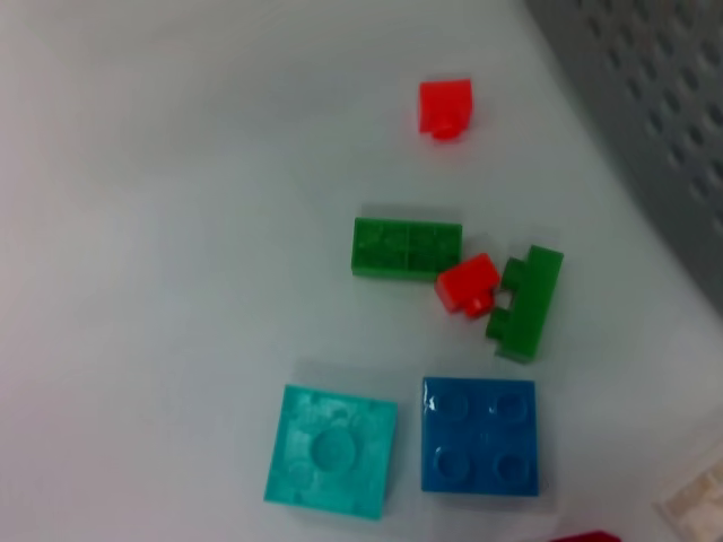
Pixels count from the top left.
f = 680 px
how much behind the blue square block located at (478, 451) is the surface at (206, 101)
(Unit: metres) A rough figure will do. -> 0.04 m.
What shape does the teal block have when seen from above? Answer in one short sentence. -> The teal block looks square.
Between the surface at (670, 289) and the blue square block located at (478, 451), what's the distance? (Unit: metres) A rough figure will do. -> About 0.08 m.
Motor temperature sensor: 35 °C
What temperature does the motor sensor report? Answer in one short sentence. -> The motor sensor reports 35 °C.
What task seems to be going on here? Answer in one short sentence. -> The robot or gripper seems to be picking up or sorting toy building bricks.
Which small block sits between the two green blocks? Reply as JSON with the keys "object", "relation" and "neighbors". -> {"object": "small red block", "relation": "between", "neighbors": ["green block", "green block"]}
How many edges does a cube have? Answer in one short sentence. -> A cube has 12 edges.
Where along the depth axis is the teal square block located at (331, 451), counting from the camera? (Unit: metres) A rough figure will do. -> Roughly 0.19 m.
